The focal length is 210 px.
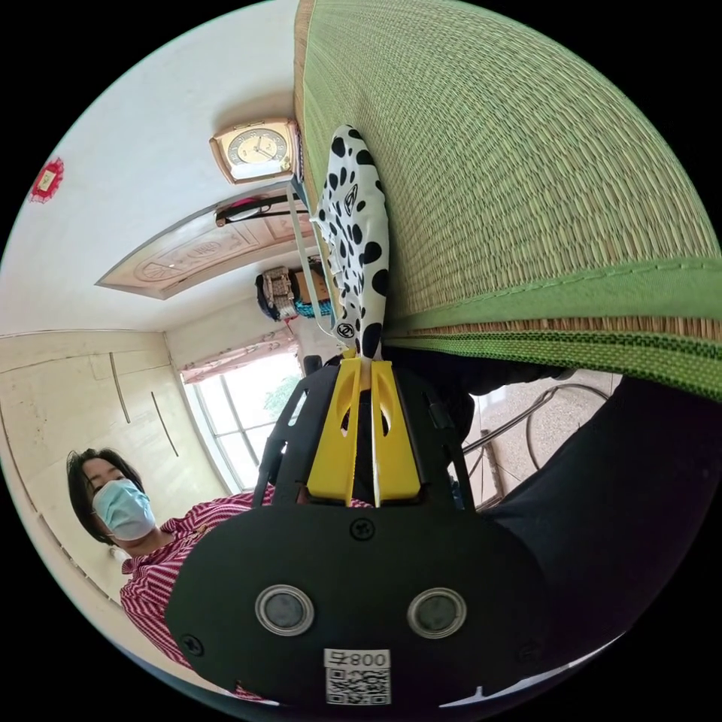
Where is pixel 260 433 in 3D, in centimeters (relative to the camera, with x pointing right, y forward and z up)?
(-132.5, 258.3, -86.6)

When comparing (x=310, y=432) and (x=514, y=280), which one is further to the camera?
(x=310, y=432)

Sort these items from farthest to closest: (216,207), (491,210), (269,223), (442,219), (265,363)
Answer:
(265,363), (269,223), (216,207), (442,219), (491,210)

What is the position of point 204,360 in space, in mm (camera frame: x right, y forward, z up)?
(-1842, 2108, 104)

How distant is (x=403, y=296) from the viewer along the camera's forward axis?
0.140 meters

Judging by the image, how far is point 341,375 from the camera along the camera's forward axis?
0.104 meters

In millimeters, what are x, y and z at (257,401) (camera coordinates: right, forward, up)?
(-1290, 2482, -416)

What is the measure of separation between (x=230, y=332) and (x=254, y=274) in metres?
0.863

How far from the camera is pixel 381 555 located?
0.039 metres

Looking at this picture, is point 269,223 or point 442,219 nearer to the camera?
point 442,219

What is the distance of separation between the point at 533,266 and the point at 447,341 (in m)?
0.062

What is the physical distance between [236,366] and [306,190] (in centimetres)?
206.3

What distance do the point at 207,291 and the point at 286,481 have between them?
7.069ft

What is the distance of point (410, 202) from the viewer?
3.66 inches

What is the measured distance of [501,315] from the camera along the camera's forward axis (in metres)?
0.063

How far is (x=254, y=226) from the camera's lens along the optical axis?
1.005 m

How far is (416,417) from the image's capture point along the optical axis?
0.269 feet

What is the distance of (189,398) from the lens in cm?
222.3

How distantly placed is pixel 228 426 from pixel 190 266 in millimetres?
2144

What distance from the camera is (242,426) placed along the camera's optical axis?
2.531 metres

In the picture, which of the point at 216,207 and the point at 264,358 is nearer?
the point at 216,207

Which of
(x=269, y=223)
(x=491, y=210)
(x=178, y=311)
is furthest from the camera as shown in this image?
(x=178, y=311)

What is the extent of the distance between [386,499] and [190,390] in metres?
3.148
